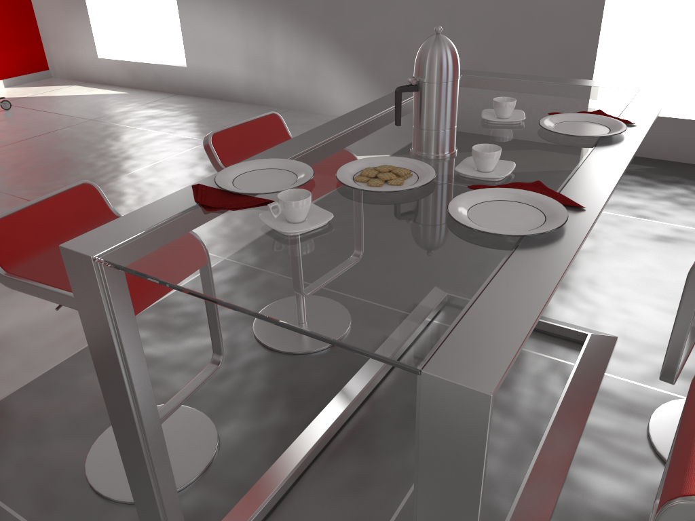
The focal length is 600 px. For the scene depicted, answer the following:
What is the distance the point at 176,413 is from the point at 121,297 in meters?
1.13

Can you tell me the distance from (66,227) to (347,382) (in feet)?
3.60

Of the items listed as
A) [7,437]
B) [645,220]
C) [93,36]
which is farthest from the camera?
[93,36]

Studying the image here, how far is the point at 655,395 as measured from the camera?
2127mm

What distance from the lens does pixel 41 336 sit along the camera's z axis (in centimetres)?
256

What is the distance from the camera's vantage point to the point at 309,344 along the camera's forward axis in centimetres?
243

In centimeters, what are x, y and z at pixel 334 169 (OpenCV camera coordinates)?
(-3, -21, 137)

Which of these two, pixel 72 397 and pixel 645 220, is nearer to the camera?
pixel 72 397

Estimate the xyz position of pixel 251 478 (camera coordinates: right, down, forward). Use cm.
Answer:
(-30, 67, 186)

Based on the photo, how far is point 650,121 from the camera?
5.32 feet

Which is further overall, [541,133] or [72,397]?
[72,397]

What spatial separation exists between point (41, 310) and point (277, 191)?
2015mm

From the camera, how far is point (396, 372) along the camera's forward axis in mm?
2283

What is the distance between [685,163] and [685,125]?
0.26m

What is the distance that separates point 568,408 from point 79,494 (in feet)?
5.21

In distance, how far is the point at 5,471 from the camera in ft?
6.29

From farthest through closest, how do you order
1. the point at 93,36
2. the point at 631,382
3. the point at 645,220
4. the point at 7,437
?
the point at 93,36 > the point at 645,220 > the point at 631,382 > the point at 7,437

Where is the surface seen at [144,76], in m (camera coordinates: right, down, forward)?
(-2.24, -2.02, 6.64)

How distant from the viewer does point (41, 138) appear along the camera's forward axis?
517cm

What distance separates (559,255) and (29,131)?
5.54m

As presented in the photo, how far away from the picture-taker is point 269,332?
8.28ft

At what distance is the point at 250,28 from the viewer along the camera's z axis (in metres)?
5.61

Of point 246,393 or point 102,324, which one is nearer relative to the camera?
point 102,324
